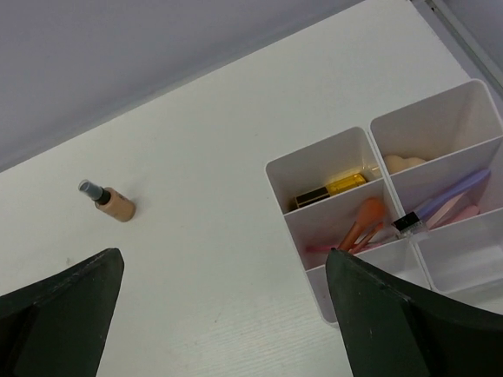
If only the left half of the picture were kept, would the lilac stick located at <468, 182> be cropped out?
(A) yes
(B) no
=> A
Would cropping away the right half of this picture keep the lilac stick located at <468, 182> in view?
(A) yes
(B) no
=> B
